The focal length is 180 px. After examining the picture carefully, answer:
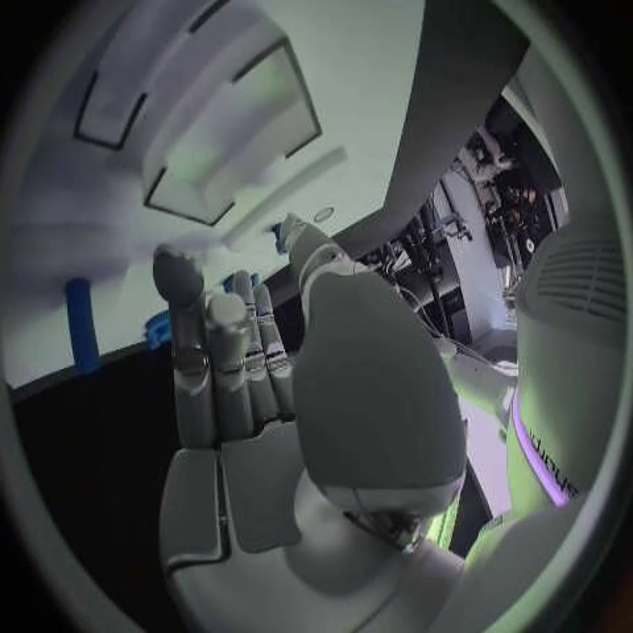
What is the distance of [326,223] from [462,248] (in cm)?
323.5

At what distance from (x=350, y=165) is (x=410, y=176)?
0.119 meters

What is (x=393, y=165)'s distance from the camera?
0.459ft

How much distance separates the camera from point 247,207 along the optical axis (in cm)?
11.1

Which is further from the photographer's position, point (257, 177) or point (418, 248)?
point (418, 248)

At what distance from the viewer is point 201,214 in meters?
0.068

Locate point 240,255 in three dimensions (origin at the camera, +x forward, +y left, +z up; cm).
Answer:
(16.2, 6.9, 4.8)

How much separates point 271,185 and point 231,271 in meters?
0.103

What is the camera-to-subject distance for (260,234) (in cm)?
14.3

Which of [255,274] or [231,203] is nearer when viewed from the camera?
[231,203]

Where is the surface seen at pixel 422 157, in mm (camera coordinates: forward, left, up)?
(141, -121, 138)

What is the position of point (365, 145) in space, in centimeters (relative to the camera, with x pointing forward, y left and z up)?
(10.2, -3.9, 9.9)

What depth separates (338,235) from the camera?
0.270 meters

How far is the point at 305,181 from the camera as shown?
0.109 metres

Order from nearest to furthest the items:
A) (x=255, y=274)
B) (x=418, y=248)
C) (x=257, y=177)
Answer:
(x=257, y=177) < (x=255, y=274) < (x=418, y=248)

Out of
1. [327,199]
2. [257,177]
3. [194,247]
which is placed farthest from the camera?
[327,199]

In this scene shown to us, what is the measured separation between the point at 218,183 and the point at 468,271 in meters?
3.432

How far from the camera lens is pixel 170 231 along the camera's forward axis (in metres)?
0.084

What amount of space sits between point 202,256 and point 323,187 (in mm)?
109

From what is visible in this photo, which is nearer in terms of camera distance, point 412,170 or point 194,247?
point 194,247

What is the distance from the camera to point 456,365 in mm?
383

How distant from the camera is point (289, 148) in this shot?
0.063 metres

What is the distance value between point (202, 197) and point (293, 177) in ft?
0.215
